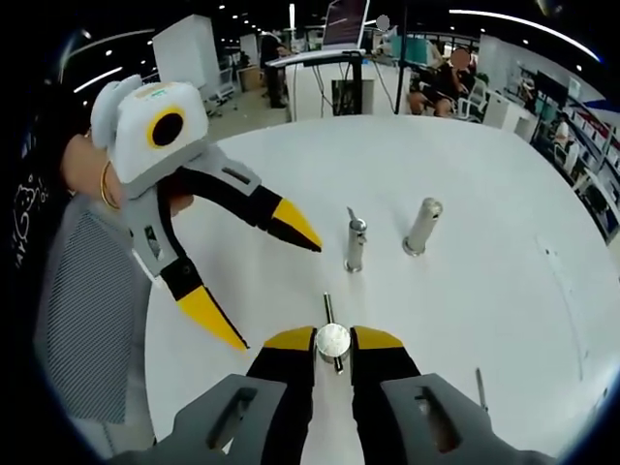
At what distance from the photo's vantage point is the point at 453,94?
146.0 cm

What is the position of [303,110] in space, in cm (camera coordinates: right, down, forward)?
(-17.5, -115.0, 162.6)

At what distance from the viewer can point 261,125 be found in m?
2.32

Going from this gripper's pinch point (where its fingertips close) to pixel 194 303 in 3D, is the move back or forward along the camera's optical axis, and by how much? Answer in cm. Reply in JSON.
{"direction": "back", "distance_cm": 2.9}

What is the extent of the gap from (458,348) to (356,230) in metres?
0.15

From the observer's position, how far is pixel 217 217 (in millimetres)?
255

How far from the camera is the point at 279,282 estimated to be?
19.3cm

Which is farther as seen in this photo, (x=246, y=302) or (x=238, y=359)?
(x=246, y=302)

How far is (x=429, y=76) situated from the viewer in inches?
62.38

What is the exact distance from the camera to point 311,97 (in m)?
1.51

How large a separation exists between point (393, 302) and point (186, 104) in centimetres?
22.0

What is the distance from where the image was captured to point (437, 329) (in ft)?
0.50

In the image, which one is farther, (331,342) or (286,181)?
(286,181)

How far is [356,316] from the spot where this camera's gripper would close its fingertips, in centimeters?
5.1

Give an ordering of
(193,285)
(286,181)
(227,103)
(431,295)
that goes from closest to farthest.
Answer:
(193,285), (431,295), (286,181), (227,103)

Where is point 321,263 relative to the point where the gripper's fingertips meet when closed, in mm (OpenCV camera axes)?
(-6, -35, 78)

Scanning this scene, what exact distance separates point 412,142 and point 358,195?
0.685 ft

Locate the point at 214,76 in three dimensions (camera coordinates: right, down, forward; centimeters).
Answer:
(-192.0, -284.8, 241.5)

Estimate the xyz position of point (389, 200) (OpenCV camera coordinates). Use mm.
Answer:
(87, -47, 253)

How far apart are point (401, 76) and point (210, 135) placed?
2.57 m

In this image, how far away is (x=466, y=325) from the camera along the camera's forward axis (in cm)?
14.8

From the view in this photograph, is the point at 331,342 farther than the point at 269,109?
No

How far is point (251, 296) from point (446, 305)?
7.42 inches

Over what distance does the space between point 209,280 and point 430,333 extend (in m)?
0.23

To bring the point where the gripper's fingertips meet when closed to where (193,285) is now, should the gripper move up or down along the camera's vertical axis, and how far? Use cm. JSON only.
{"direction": "up", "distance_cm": 3.3}

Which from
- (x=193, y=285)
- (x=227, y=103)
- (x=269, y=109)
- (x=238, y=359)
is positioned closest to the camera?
(x=193, y=285)

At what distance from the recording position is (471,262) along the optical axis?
0.19 metres
